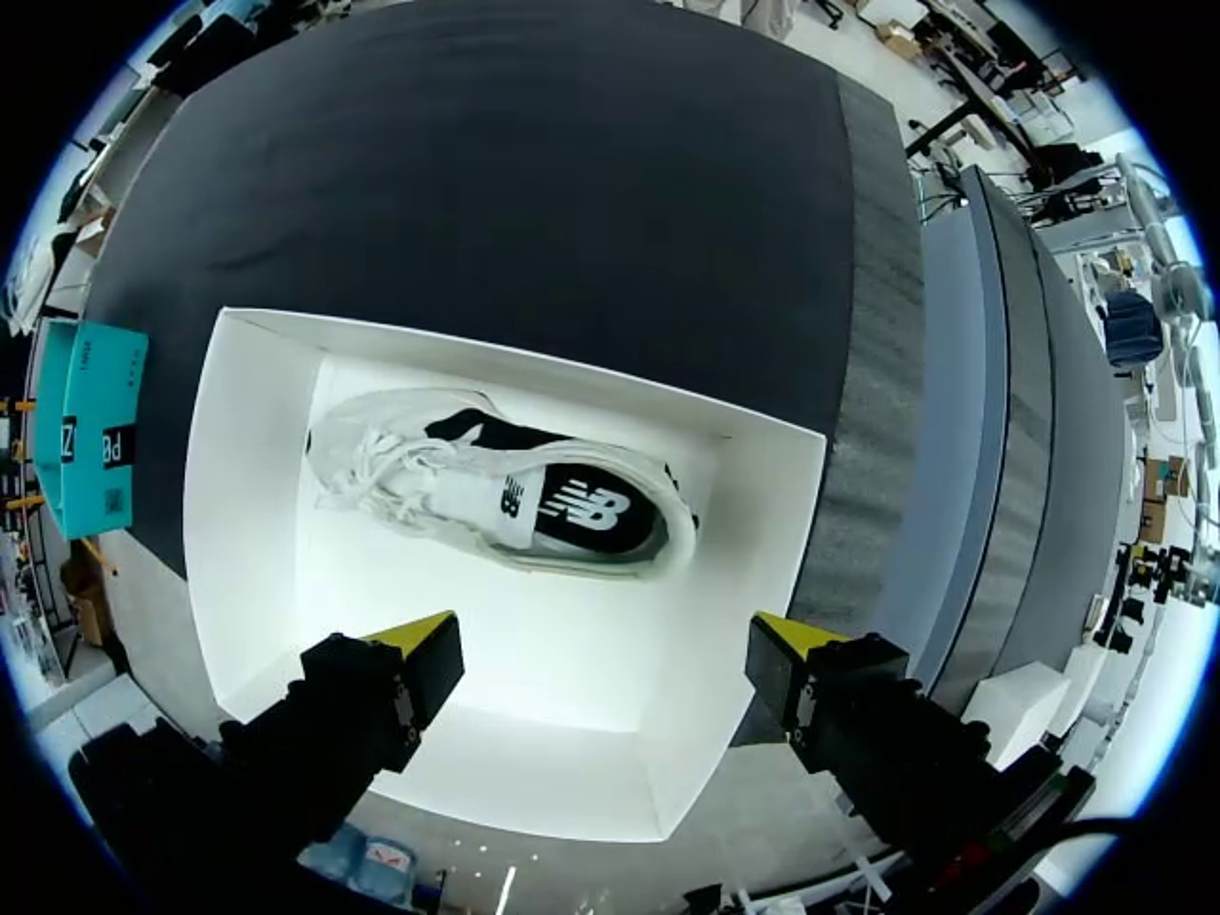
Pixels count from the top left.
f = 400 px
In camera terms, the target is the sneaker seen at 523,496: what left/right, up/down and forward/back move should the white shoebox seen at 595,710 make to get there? 3.7 cm to the left / 21.3 cm up / 10.7 cm back
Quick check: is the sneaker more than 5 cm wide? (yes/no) yes
